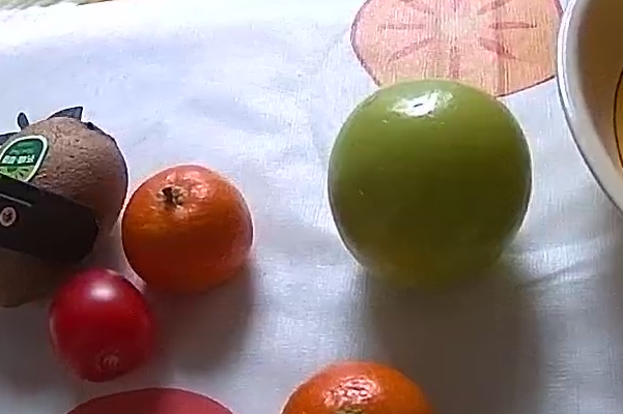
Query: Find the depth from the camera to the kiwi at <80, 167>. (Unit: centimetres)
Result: Close to 21.8 centimetres.
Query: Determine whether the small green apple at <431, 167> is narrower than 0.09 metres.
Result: yes
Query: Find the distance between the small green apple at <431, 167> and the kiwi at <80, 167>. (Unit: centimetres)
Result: That's roughly 10.4 centimetres.
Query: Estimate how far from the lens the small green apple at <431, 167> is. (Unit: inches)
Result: I'd estimate 7.4 inches.
